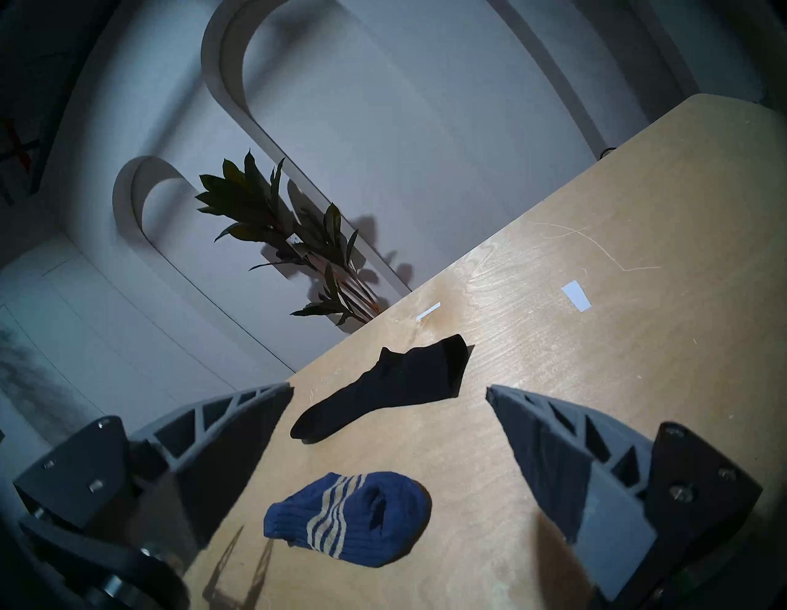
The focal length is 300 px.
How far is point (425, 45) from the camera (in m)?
1.21
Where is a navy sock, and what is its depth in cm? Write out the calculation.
Pixel: (347, 518)
Opposite edges: (335, 558), (358, 474)
Apparent size = sqrt((358 - 335)^2 + (558 - 474)^2) = 87 px
True size ≈ 7.5 cm
Distance from the camera = focal length * true size / apparent size = 300 * 7.5 / 87 = 25.9 cm
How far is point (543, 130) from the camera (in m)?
1.34
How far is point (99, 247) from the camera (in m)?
1.89
